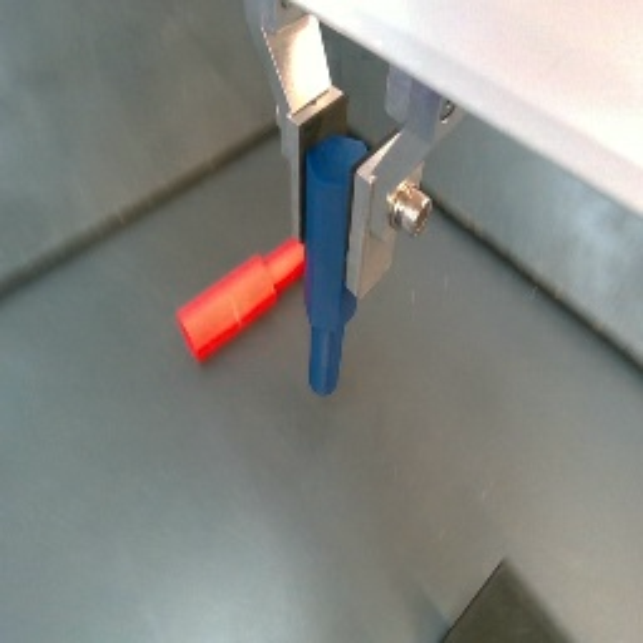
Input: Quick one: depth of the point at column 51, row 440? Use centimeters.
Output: The camera is 20.4 cm from the point at column 51, row 440.
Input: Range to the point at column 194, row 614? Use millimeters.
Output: The depth is 168 mm.
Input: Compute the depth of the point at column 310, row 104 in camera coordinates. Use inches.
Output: About 5.0 in.
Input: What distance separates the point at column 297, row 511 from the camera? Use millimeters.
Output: I'd say 189 mm.
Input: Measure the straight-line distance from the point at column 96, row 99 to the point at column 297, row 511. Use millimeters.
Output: ~243 mm
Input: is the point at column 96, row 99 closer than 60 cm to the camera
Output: Yes.
